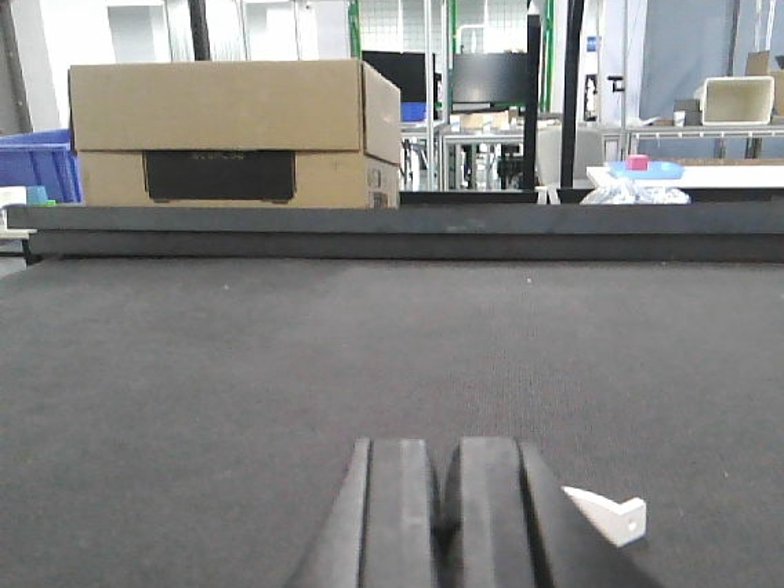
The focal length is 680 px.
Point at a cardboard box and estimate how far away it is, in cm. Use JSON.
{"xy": [200, 133], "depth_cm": 103.0}
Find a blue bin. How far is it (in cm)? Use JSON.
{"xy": [35, 159], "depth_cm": 166.2}
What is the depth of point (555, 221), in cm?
96.6
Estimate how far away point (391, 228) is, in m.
1.000
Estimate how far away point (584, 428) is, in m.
0.503
